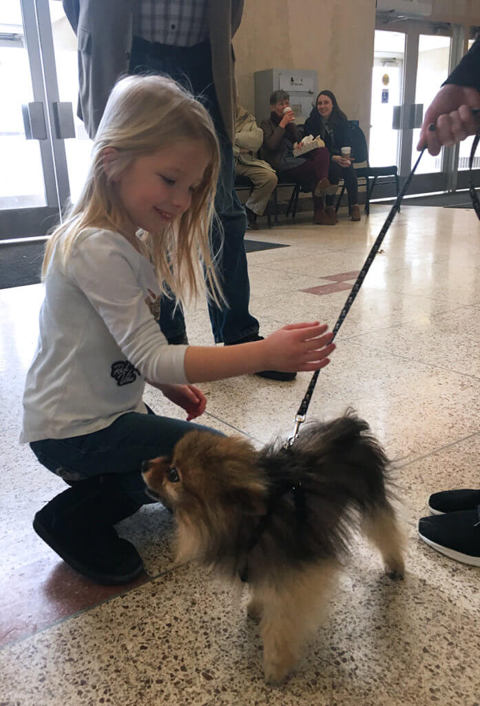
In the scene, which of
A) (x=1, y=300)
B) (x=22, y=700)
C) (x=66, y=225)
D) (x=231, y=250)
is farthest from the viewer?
(x=1, y=300)

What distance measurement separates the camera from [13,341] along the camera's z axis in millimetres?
2646

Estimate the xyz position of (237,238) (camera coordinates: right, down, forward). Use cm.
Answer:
(-1, -44, 217)

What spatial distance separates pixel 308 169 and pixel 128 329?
5832mm

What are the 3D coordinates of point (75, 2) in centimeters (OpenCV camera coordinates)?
(-55, -117, 190)

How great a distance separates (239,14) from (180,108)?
3.94 ft

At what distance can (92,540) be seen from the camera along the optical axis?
1.18m

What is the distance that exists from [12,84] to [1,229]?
4.79 feet

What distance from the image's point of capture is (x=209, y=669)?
0.93 m

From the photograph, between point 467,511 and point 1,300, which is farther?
point 1,300

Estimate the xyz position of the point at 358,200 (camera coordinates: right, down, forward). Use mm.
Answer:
(1719, -2213, 8250)

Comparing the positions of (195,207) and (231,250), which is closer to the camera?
(195,207)

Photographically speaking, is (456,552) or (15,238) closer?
(456,552)

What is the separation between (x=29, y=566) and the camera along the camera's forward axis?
1180mm

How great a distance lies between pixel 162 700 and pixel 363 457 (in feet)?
1.66

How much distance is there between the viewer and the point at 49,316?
3.79 feet

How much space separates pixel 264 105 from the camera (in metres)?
6.80

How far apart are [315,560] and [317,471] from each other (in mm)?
139

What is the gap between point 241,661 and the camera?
95 cm

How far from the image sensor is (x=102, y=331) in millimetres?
1143

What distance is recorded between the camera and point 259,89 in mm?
6820

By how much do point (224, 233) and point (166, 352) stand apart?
3.94ft

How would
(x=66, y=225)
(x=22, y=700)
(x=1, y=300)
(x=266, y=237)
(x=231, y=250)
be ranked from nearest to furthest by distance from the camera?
(x=22, y=700)
(x=66, y=225)
(x=231, y=250)
(x=1, y=300)
(x=266, y=237)
